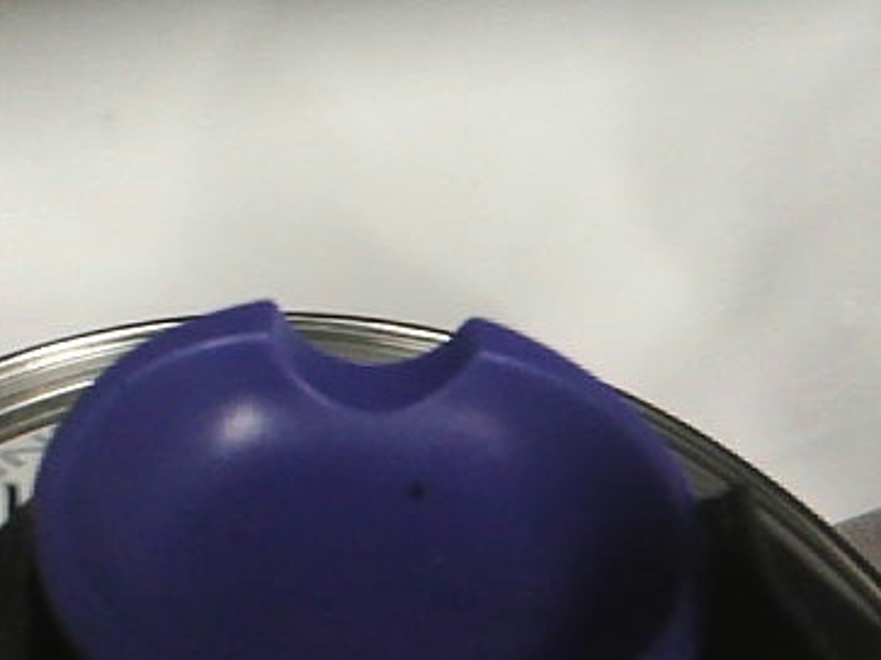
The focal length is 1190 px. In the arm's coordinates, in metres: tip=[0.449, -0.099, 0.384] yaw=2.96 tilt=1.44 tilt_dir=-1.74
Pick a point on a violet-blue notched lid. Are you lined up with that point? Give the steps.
Violet-blue notched lid: pixel (394, 590)
Going straight down, the gripper lands at: (387, 573)
Gap right in the image ~ 0.001 m
Gap up in the image ~ -0.005 m
Image right, in the arm's axes = (cos(yaw), sin(yaw)) = (cos(2.96), sin(2.96)) = (-0.984, 0.181)
Image up, in the arm's axes = (-sin(yaw), cos(yaw)) = (-0.181, -0.984)
Move = gap right * image right + gap up * image up = 0.001 * (-0.984, 0.181) + (-0.005) * (-0.181, -0.984) = (0.000, 0.005) m
Target = tip + move = (0.449, -0.099) + (0.000, 0.005) = (0.449, -0.094) m
Length of the move = sqrt(0.000**2 + 0.005**2) = 0.005 m
Lined up (within 0.02 m)? 0.005 < 0.02, so yes
